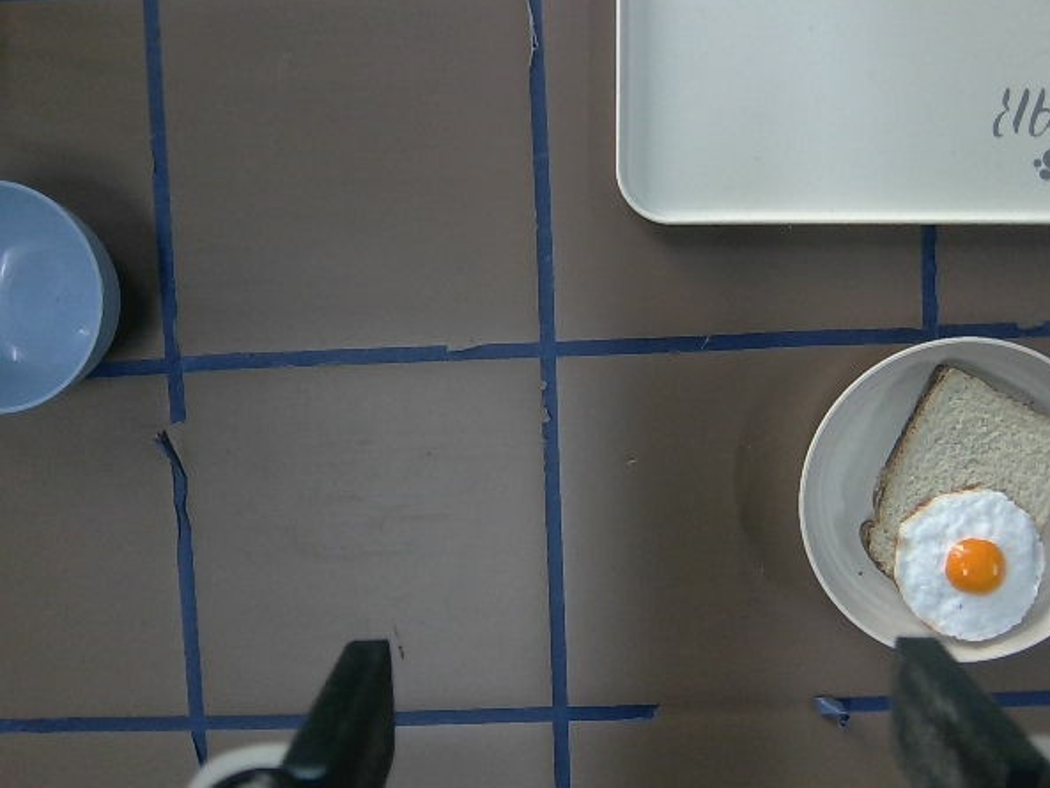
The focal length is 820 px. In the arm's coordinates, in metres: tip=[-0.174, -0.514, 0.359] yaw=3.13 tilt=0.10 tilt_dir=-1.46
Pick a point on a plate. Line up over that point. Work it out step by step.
Plate: pixel (863, 424)
Going straight down, the gripper lands at: (603, 447)
Gap right in the image ≈ 0.162 m
Gap up in the image ≈ 0.013 m
Image right, in the arm's axes = (cos(yaw), sin(yaw)) = (cos(3.13), sin(3.13)) = (-1.000, 0.012)
Image up, in the arm's axes = (-sin(yaw), cos(yaw)) = (-0.012, -1.000)
Move = gap right * image right + gap up * image up = 0.162 * (-1.000, 0.012) + 0.013 * (-0.012, -1.000) = (-0.162, -0.011) m
Target = tip + move = (-0.174, -0.514) + (-0.162, -0.011) = (-0.336, -0.525) m
Distance to move = sqrt((-0.162)^2 + (-0.011)^2) = 0.162 m
Lined up to begin with (within 0.02 m)? 0.162 >= 0.02, so no
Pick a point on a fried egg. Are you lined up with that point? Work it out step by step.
Fried egg: pixel (969, 548)
Going straight down, the gripper lands at: (603, 447)
Gap right in the image ≈ 0.214 m
Gap up in the image ≈ -0.060 m
Image right, in the arm's axes = (cos(yaw), sin(yaw)) = (cos(3.13), sin(3.13)) = (-1.000, 0.012)
Image up, in the arm's axes = (-sin(yaw), cos(yaw)) = (-0.012, -1.000)
Move = gap right * image right + gap up * image up = 0.214 * (-1.000, 0.012) + (-0.060) * (-0.012, -1.000) = (-0.213, 0.063) m
Target = tip + move = (-0.174, -0.514) + (-0.213, 0.063) = (-0.387, -0.451) m
Distance to move = sqrt((-0.213)^2 + 0.063^2) = 0.222 m
Lined up (within 0.02 m)? 0.222 >= 0.02, so no
